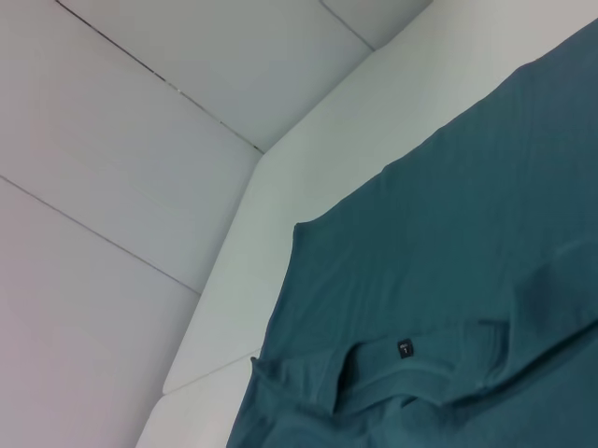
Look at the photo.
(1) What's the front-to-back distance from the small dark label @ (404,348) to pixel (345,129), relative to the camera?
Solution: Roughly 46.9 centimetres.
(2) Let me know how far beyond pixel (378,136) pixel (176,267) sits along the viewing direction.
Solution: Pixel (176,267) is farther by 30.9 centimetres.
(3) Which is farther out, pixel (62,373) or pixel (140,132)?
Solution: Pixel (140,132), I'd say.
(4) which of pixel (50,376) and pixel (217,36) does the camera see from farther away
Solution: It's pixel (217,36).
